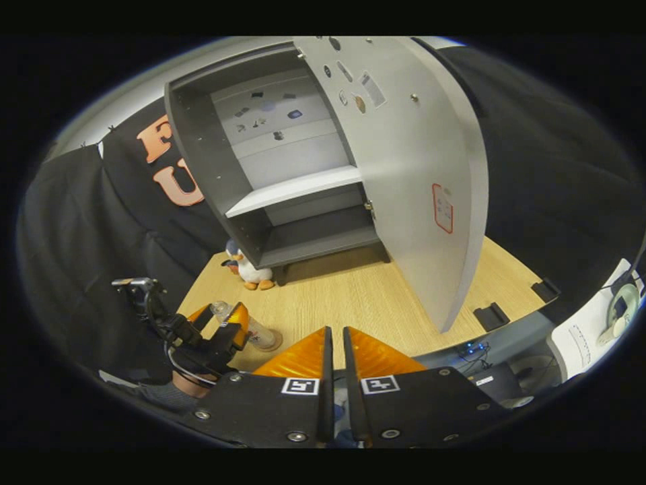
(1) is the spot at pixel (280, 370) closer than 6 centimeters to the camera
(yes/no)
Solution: No.
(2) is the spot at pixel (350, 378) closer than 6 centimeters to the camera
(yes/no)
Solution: No.
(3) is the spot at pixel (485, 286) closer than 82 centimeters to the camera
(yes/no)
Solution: Yes.
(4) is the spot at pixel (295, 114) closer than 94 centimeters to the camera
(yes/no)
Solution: Yes.
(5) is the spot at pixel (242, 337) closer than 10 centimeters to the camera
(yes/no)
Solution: No.
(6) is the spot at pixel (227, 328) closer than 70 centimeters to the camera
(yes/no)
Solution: Yes.
